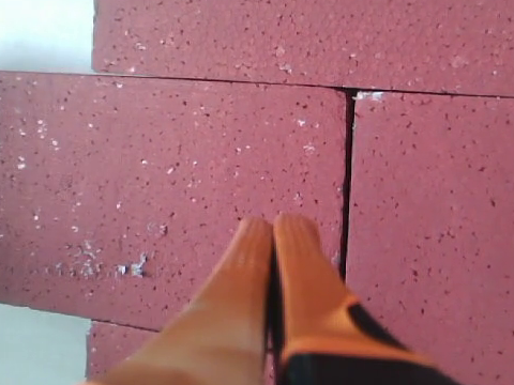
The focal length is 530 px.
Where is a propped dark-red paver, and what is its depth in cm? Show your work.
Location: (94, 194)
Edges: (131, 324), (142, 78)
Size in the image = √((142 − 131)² + (324 − 78)²) = 246 px
Real size ≈ 12.0 cm
Depth = focal length × real size ÷ size in the image = 530 × 12.0 ÷ 246 = 25.9 cm
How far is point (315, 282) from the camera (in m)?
0.09
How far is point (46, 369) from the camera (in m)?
0.33
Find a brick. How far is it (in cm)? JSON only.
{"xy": [485, 231], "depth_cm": 21.4}
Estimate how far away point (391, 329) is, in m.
0.23
